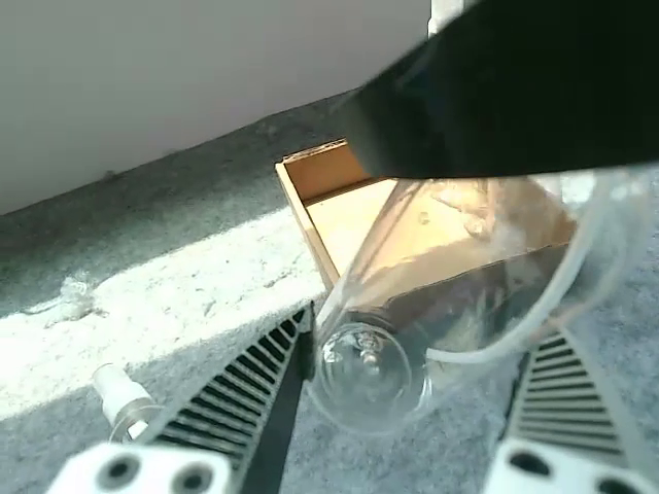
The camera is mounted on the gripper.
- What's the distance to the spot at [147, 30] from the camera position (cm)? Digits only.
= 39.0
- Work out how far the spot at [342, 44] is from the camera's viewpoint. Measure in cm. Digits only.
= 46.1
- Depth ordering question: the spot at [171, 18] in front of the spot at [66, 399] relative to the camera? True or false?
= false
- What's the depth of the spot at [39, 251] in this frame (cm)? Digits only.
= 38.2
